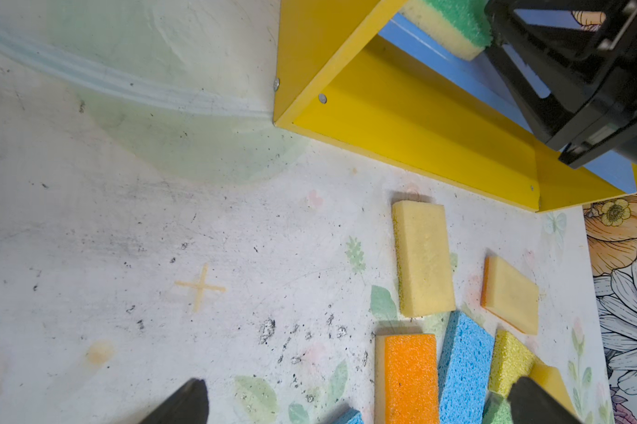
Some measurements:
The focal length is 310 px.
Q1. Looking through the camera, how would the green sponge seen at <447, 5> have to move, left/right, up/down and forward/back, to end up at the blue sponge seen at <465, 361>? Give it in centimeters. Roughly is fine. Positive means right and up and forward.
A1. (7, -27, 19)

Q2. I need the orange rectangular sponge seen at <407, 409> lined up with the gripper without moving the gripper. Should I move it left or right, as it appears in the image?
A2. left

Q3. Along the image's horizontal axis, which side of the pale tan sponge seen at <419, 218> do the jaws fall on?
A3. left

